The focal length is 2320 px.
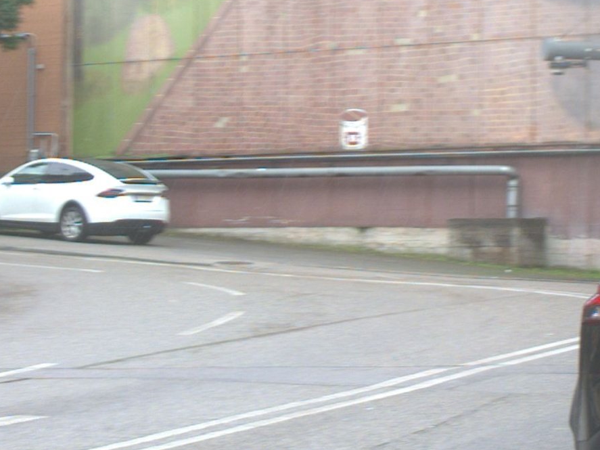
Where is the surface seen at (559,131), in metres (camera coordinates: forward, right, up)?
(48.89, 5.42, 1.94)

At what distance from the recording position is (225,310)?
23311 mm

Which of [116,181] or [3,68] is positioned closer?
[116,181]

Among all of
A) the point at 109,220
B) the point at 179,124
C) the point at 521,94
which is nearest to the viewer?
the point at 109,220

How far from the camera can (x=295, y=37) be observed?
52779mm

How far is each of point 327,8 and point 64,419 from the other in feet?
126

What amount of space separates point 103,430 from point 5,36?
4465 cm

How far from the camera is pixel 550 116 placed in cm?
4906

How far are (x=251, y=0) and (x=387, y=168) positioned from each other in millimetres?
5536

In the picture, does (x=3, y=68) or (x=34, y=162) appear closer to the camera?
(x=34, y=162)

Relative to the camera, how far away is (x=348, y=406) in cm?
1451

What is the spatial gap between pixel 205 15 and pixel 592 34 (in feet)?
32.9

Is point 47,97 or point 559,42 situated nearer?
point 559,42

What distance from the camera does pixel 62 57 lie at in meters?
56.3

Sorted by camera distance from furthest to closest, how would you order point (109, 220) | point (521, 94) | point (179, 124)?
point (179, 124)
point (521, 94)
point (109, 220)

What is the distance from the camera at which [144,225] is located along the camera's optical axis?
46458mm

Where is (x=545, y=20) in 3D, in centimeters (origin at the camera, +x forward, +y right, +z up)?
(4908, 516, 428)

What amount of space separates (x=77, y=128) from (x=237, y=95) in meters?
4.73

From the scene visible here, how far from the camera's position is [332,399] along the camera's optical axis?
49.5ft

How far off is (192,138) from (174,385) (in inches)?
1508

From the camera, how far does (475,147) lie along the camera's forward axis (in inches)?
1946

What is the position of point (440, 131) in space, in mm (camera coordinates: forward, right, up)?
(50555, 3034, 2008)

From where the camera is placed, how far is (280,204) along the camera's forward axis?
52.4m
